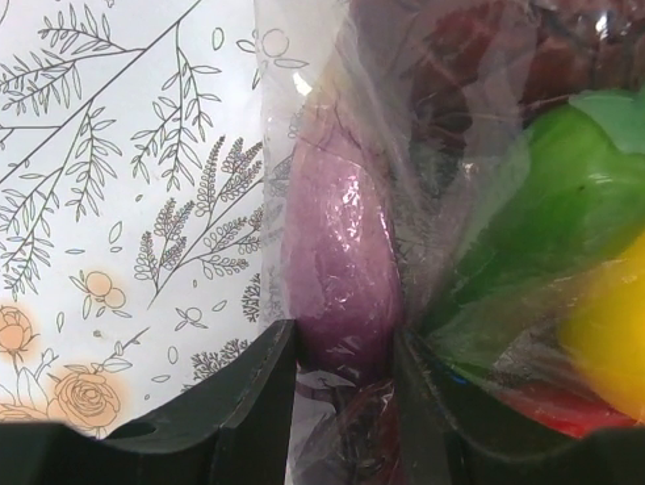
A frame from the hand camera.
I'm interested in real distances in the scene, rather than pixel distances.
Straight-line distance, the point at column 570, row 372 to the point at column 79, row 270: 0.167 meters.
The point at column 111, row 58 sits 0.168 meters from the camera.
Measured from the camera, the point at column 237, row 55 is 0.162 meters away.
